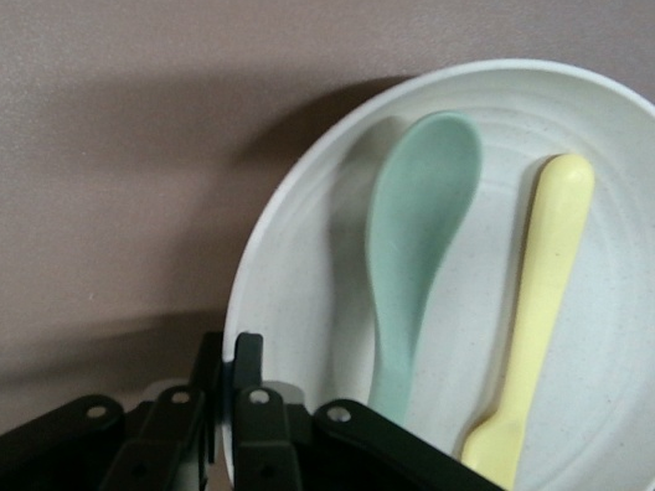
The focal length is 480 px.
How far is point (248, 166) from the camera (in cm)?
16.0
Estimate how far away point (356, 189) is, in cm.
16.5
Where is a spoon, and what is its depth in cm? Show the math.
Pixel: (419, 232)
Endpoints: (374, 351), (449, 113)
Span in the image = √((449 − 374)² + (351 − 113)²) = 250 px
Actual span ≈ 8.3 cm
Distance = focal length × actual span ÷ span in the image = 480 × 8.3 ÷ 250 = 15.9 cm
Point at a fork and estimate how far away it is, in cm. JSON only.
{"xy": [542, 306], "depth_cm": 17.9}
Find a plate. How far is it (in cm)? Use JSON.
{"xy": [295, 269], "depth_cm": 16.4}
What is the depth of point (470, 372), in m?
0.186
